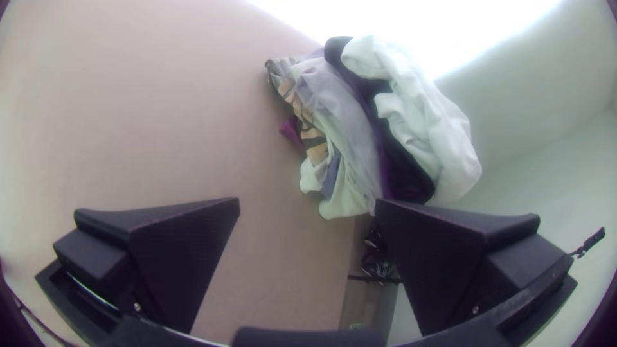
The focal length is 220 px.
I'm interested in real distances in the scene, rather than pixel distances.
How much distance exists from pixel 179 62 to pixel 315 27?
391 millimetres

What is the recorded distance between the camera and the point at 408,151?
243mm

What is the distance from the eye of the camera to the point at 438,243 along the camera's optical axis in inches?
2.21

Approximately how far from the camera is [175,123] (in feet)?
0.866

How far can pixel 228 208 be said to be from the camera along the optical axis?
0.311 ft

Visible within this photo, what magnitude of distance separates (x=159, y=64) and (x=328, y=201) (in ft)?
1.134

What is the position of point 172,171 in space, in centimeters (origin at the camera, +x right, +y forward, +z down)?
(-17.4, 24.3, 3.1)

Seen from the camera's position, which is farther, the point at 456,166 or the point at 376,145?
the point at 376,145

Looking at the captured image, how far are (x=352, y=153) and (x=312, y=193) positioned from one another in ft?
0.332

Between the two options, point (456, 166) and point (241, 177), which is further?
point (241, 177)

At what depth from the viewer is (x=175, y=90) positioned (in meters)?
0.278

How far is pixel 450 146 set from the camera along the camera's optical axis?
223 mm

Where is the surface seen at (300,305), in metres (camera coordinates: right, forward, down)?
(-0.013, 0.265, 0.234)

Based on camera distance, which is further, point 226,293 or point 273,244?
point 273,244

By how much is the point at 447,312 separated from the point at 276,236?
272 mm

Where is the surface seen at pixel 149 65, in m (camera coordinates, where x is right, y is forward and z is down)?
(-0.249, 0.260, -0.127)

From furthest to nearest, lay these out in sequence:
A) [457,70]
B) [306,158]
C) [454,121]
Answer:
[457,70] > [306,158] > [454,121]

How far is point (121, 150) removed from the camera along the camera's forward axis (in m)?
0.207

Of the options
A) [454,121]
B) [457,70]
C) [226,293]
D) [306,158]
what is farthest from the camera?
[457,70]

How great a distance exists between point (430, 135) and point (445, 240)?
0.685ft

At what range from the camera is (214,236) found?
80 millimetres

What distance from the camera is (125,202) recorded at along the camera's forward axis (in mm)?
192

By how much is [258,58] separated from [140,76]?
21.9cm
